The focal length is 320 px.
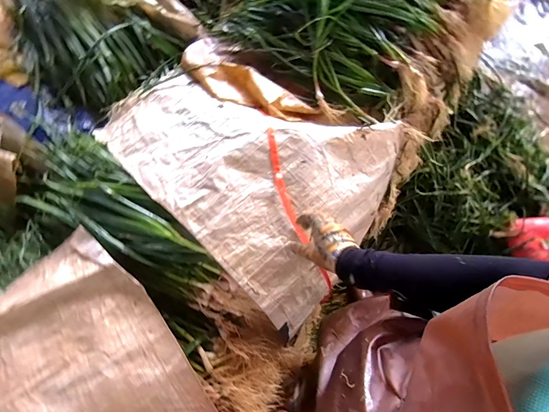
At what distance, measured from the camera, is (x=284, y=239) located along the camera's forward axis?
0.62 meters

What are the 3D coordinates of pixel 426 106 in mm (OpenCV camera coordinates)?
(410, -268, 865)

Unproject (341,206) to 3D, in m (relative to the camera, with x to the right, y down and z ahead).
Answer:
(0.141, 0.001, 0.678)

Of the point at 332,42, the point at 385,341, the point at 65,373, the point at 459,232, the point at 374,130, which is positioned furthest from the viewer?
the point at 459,232

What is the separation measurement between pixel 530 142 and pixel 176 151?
64.31 inches

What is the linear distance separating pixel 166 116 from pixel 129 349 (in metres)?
0.50

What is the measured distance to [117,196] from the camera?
2.125 feet

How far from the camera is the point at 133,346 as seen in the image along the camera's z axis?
56.8 cm

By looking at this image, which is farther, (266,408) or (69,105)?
(69,105)

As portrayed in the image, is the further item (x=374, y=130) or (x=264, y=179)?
(x=374, y=130)

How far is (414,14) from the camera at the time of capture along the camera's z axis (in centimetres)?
88.1

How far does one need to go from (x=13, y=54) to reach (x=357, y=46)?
1008mm

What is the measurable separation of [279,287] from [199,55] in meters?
0.70

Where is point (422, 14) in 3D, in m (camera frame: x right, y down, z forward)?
(0.407, -0.526, 0.883)

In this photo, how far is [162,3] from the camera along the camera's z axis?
113.8cm

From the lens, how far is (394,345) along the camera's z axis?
0.43 meters

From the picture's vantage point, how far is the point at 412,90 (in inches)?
32.84

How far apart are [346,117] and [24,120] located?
84.4cm

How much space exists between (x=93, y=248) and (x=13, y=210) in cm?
37.7

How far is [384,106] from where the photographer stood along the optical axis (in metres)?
0.80

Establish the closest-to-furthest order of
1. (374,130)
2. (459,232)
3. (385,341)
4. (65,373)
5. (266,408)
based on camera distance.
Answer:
(385,341) → (65,373) → (266,408) → (374,130) → (459,232)

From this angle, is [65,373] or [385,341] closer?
[385,341]

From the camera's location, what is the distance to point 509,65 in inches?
80.42
